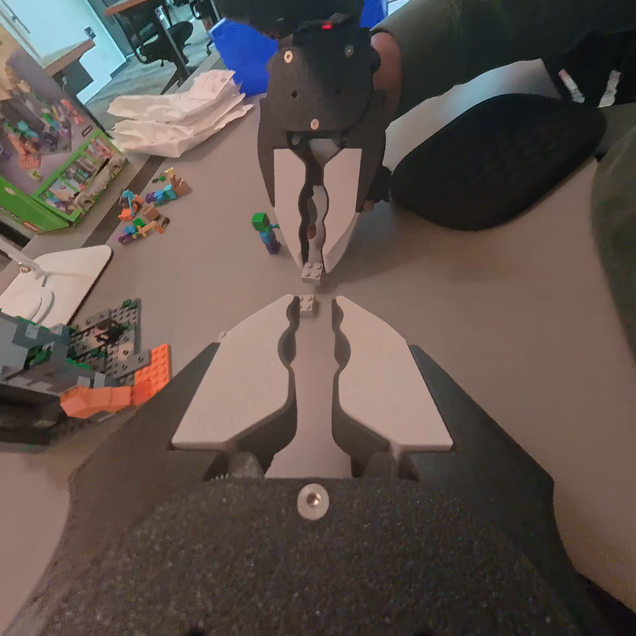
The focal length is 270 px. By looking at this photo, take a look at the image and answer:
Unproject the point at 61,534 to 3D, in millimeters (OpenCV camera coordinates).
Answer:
(-180, 152, 188)

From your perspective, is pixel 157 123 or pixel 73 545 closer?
pixel 73 545

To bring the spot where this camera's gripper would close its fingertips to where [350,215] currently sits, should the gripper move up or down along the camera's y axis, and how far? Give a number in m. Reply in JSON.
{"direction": "up", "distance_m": 0.067}

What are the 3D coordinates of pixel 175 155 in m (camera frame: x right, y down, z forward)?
(-0.238, -0.271, 0.446)

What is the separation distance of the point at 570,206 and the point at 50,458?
18.66 inches

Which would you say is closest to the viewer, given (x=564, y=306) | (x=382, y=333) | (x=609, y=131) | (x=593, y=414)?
(x=382, y=333)

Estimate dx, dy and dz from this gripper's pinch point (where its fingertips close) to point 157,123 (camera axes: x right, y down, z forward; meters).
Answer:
(-0.275, -0.326, 0.315)

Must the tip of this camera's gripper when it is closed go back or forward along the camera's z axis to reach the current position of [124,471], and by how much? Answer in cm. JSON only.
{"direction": "back", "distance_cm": 8.7}

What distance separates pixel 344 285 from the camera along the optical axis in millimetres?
235

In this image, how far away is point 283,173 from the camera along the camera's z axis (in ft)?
0.665

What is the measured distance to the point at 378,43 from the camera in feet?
0.636

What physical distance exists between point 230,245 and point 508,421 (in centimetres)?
29.6

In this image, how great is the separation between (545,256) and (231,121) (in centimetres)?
53.4

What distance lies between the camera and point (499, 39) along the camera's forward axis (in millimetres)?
205

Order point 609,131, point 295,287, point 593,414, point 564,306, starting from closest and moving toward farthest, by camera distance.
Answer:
1. point 593,414
2. point 564,306
3. point 295,287
4. point 609,131

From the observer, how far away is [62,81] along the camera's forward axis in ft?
4.612

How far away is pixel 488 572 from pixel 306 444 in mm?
146

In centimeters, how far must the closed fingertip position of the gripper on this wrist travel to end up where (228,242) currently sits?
20.9

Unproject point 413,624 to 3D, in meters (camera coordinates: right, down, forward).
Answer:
(0.013, 0.042, 0.037)

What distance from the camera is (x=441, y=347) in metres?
0.186

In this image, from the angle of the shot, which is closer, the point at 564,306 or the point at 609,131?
the point at 564,306

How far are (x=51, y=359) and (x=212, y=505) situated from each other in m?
0.204

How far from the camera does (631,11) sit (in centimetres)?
20.4

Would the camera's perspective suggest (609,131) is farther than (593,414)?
Yes

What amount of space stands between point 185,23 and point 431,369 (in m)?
4.122

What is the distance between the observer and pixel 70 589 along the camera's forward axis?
4.1 cm

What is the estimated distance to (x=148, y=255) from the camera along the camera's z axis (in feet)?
1.105
